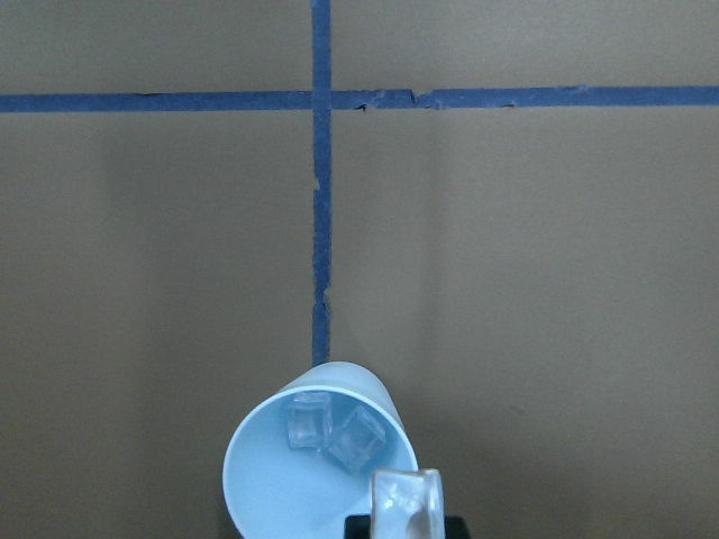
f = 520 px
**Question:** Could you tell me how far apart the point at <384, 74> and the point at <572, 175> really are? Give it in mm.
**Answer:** 111

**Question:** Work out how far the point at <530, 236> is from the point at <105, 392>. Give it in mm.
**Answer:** 251

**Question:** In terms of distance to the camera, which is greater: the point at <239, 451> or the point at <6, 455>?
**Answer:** point at <6, 455>

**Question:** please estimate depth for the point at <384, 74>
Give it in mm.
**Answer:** 272

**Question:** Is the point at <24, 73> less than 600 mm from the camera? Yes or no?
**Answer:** yes

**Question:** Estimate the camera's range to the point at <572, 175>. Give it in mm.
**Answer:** 269

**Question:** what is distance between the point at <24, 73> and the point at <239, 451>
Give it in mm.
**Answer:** 239

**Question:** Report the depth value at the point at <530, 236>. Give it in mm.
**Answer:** 273

